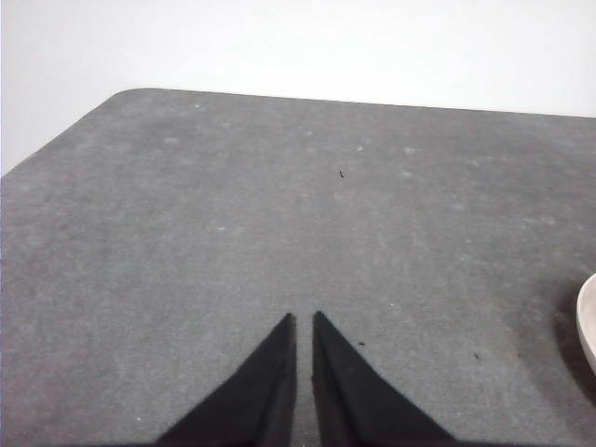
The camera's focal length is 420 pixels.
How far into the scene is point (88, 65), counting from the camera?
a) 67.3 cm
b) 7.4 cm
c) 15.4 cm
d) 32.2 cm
a
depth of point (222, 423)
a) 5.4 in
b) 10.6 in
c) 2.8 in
c
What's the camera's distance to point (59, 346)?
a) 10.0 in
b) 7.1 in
a
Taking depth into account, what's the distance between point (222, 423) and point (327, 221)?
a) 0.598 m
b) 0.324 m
b
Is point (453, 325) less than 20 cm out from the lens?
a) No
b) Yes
a
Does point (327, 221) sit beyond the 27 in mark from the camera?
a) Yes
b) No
b
